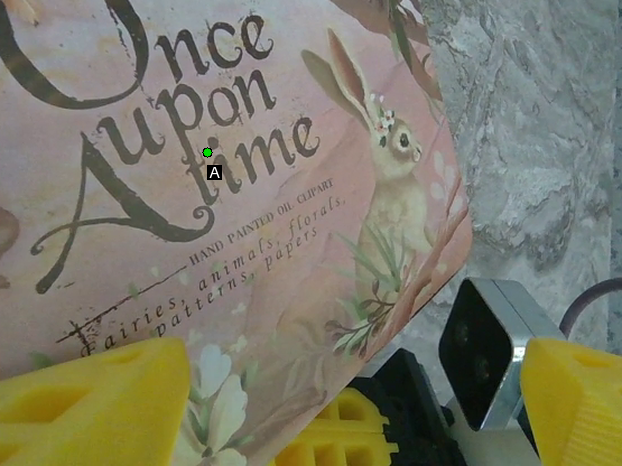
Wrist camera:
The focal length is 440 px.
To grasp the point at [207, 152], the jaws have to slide left.
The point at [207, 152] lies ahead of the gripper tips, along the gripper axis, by 2.6 centimeters.
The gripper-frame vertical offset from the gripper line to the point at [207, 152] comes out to 3.8 centimeters up.
